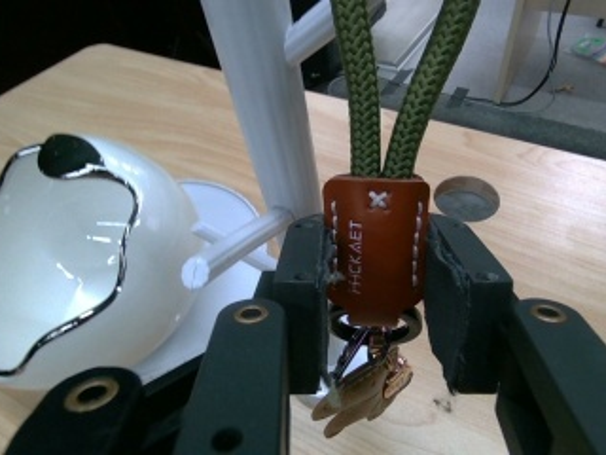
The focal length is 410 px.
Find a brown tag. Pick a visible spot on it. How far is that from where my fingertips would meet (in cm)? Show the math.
Where the fingertips would meet: pixel (374, 251), depth ≈ 11.2 cm
Brown tag: pixel (374, 207), depth ≈ 8.6 cm
Ahead = object depth − fingertip depth = 8.6 − 11.2 = -2.6 cm
Right of the fingertips ≈ -0.2 cm
Down from the fingertips ≈ -1.1 cm
Straight-line distance = √(ahead² + right² + down²) = √((-2.6)² + (-0.2)² + (-1.1)²) = 2.8 cm
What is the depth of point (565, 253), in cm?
27.6
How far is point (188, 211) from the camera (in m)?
0.224
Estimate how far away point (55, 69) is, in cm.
52.8
